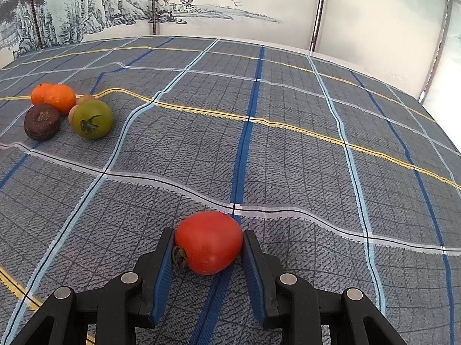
Operator: Which is nearer the right edge of the frame, the red tomato at 210,238 or the small orange at 60,96?
a) the red tomato
b) the small orange
Robot: a
Operator: If a laser dot intended for the small orange at 60,96 fell on the red tomato at 210,238, would the dot be off to the left or right of where it should be?
a) right
b) left
Robot: a
Operator: Suppose a person claims the green tomato at 92,116 is closer to the lens than the red tomato at 210,238. Is that person right or wrong?
a) right
b) wrong
Robot: b
Operator: If the wrist turned the camera away from the green tomato at 92,116, would it be turning right or left?
a) left
b) right
Robot: b
Operator: If the hand sits mid-frame, which side of it, left or right, has more room to spare because of the green tomato at 92,116?
a) right
b) left
Robot: a
